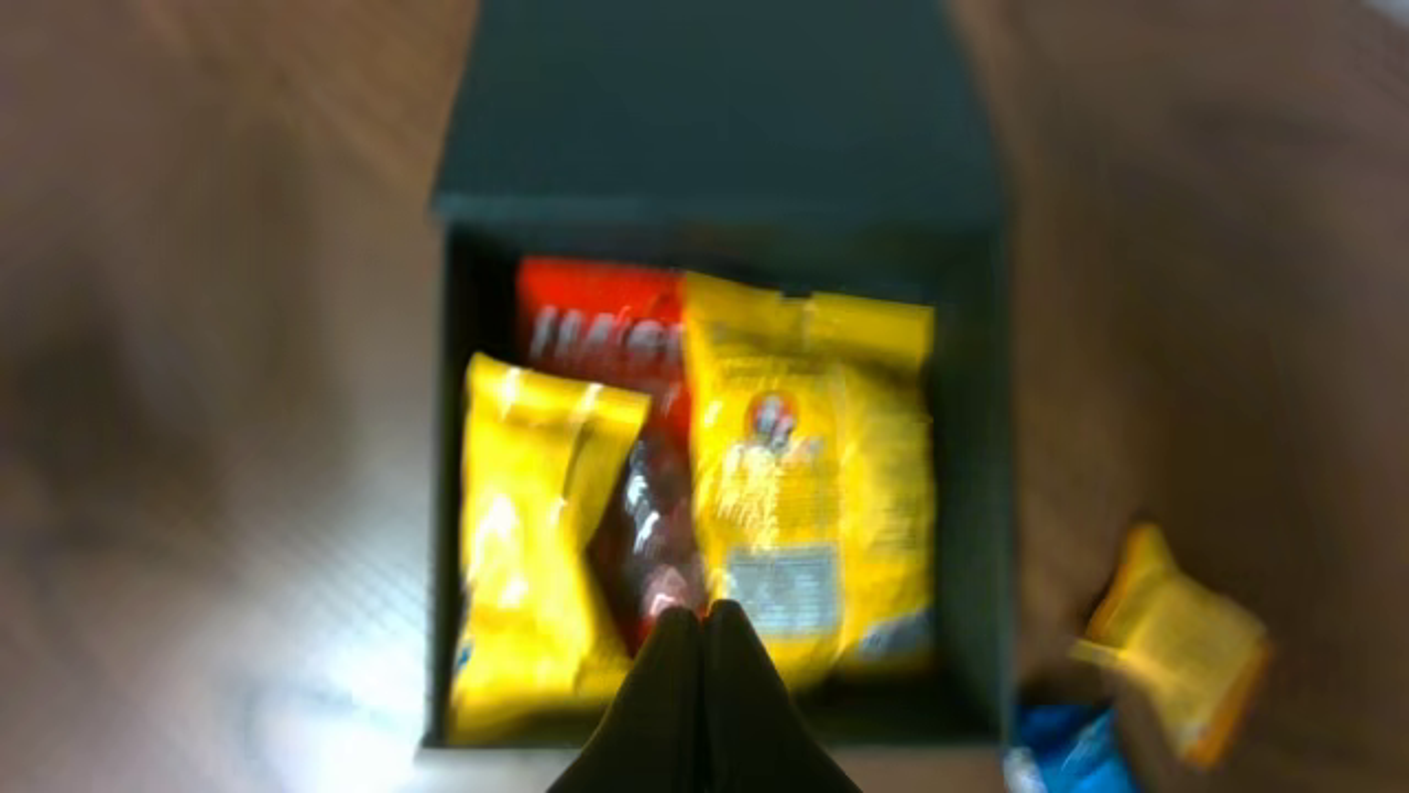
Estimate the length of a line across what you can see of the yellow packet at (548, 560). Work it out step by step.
True span ≈ 11.4 cm
Endpoints: (541, 707), (558, 380)
Span in the image = √((558 - 541)² + (707 - 380)²) = 327 px
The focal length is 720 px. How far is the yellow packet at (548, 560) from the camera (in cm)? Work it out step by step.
Depth = focal length · true span / span in the image = 720 · 11.4 / 327 = 25.1 cm
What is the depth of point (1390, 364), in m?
0.33
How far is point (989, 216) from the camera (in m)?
0.24
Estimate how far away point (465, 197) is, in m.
0.24
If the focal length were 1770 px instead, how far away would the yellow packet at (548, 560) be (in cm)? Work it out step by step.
Depth = focal length · true span / span in the image = 1770 · 11.4 / 327 = 61.7 cm
